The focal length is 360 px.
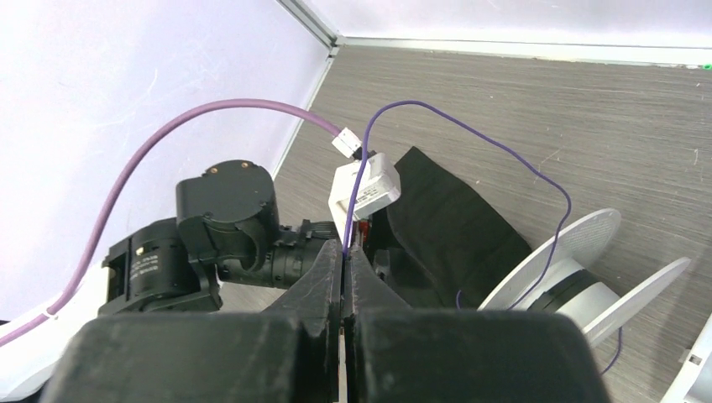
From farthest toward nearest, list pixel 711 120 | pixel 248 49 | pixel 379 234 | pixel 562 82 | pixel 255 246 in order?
pixel 248 49 → pixel 562 82 → pixel 711 120 → pixel 379 234 → pixel 255 246

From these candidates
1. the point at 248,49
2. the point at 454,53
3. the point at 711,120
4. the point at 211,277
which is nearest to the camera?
the point at 211,277

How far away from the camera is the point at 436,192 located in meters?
0.586

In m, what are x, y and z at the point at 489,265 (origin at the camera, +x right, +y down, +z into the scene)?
(0.190, 0.082, 0.497)

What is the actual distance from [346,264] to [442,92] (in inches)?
23.43

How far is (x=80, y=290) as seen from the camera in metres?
0.313

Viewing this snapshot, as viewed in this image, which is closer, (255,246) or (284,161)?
(255,246)

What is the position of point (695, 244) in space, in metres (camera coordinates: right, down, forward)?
(0.368, 0.041, 0.384)

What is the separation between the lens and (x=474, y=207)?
542mm

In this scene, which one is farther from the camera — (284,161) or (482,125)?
(284,161)

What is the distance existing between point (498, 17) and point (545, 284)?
437mm

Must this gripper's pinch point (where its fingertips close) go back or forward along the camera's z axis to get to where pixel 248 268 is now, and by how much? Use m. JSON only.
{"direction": "forward", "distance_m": 0.147}

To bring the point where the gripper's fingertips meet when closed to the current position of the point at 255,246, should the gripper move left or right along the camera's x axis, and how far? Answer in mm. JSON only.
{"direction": "left", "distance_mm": 68}

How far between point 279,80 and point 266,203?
0.712m

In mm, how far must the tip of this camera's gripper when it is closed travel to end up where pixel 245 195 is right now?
126

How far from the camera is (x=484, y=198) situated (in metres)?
0.540

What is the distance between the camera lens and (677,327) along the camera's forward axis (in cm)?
37.4

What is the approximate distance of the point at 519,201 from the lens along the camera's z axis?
0.508 metres

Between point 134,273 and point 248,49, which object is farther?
point 248,49

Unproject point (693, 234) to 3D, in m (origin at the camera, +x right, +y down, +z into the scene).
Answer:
(0.369, 0.031, 0.387)

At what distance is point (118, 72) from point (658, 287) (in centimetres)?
82.9

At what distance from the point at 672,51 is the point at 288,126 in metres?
0.722

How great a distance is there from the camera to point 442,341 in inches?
1.29

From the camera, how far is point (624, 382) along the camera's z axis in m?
0.386

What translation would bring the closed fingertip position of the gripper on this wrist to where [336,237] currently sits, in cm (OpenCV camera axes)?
(-1.0, 0.8, 15.9)

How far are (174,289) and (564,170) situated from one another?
1.586ft

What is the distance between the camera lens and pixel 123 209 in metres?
0.748
